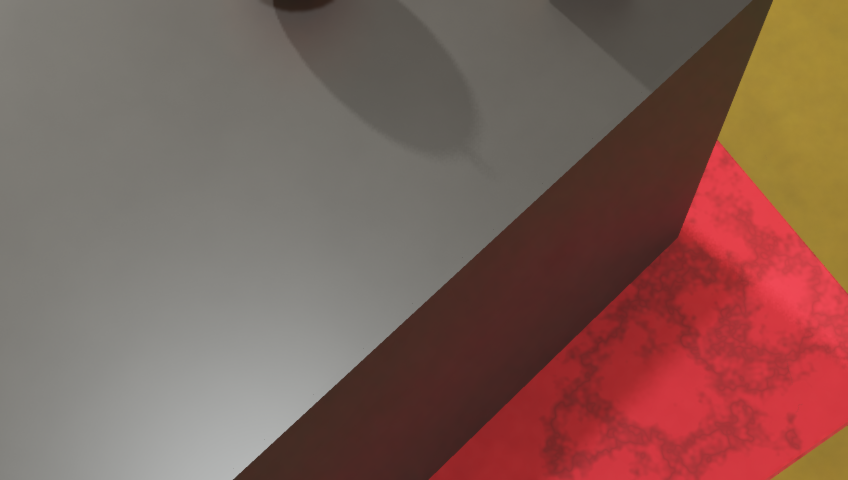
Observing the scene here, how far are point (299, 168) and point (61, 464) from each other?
7.56 inches

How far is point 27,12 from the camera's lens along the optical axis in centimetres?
81.6

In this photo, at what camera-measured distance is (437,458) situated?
3.461ft

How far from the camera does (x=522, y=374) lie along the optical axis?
107.6cm

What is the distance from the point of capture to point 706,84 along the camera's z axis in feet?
2.885

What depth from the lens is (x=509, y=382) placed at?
1060 mm

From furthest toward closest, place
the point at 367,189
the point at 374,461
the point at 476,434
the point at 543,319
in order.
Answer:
the point at 476,434
the point at 543,319
the point at 374,461
the point at 367,189

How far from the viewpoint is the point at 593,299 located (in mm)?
1081

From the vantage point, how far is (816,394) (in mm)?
1114

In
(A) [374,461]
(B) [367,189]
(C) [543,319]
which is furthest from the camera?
(C) [543,319]

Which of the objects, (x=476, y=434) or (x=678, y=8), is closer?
(x=678, y=8)

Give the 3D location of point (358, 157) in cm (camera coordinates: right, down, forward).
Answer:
(-3.4, -4.3, 78.1)

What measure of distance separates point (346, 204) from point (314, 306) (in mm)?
58

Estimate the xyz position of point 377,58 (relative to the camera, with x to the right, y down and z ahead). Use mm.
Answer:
(-25, -98, 806)

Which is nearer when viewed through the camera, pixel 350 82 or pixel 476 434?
pixel 350 82

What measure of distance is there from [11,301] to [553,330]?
42.5 centimetres

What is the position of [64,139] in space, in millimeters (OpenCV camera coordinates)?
(-189, -53, 784)

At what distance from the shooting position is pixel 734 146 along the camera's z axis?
76.42 inches

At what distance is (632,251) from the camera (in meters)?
1.065

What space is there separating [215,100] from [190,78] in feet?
0.064

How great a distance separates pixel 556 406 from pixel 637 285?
11.7cm

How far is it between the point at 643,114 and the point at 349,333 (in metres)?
0.209

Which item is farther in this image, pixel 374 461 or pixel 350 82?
pixel 374 461
